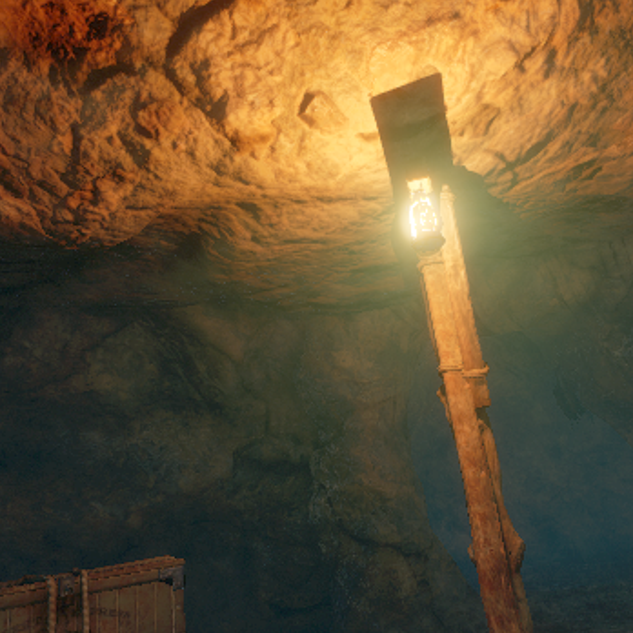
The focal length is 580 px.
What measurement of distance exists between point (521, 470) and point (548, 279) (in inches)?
386

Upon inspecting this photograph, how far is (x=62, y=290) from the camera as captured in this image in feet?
26.3

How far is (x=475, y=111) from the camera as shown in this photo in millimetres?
4695

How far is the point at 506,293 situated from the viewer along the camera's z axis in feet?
29.7

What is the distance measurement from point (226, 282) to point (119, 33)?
370 cm

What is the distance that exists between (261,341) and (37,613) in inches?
198

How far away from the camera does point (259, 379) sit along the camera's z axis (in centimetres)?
952

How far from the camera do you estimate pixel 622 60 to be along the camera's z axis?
4.58 metres

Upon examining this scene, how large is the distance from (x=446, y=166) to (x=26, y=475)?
288 inches

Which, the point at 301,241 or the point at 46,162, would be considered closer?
the point at 46,162

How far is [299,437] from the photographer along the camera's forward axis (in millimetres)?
9710

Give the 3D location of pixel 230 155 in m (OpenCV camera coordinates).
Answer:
(-0.63, -1.23, 4.62)

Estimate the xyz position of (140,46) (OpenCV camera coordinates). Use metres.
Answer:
(-1.09, -1.72, 3.94)

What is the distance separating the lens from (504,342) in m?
12.7

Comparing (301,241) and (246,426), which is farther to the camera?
(246,426)

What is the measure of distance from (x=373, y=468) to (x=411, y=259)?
130 inches

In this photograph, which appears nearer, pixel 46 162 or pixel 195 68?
pixel 195 68

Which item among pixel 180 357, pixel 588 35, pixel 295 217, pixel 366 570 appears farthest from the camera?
pixel 180 357

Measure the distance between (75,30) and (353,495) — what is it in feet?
22.4

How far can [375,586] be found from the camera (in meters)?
8.08

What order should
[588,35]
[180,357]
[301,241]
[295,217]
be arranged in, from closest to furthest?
1. [588,35]
2. [295,217]
3. [301,241]
4. [180,357]

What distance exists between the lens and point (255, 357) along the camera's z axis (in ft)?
30.9

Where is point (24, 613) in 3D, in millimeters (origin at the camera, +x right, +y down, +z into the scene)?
(-2281, 2375, 4888)
